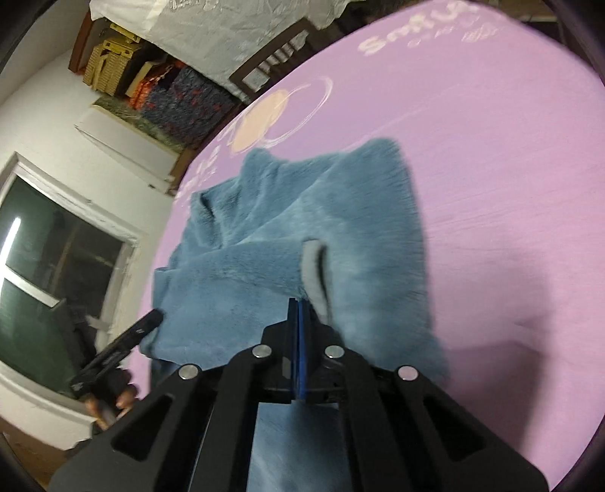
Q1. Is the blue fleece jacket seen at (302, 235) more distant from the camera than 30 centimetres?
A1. nope

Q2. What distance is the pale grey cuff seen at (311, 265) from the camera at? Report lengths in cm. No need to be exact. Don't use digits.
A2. twelve centimetres

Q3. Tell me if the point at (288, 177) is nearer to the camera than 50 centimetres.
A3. yep

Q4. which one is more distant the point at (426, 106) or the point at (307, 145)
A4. the point at (307, 145)

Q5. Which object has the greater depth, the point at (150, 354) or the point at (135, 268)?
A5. the point at (135, 268)

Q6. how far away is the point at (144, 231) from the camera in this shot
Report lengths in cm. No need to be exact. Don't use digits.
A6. one hundred twelve centimetres

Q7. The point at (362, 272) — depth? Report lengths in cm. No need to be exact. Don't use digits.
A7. ten centimetres

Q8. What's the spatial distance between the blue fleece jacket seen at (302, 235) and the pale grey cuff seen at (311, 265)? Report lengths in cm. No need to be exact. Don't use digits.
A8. three centimetres

